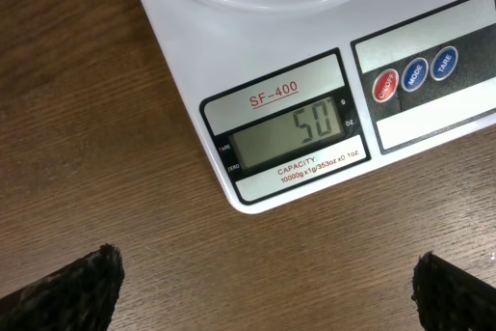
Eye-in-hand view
- the scale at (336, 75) left/right of gripper: right
- in-plane offset from the gripper axis to the red button (millimetres; count right and down as positive): 54, -40
- the scale forward offset from the fingertips along the gripper's axis (millimetres): 76
- the red button depth along approach from the fingertips (millimetres): 77
- Up/down to aim the gripper at the scale (camera frame): up
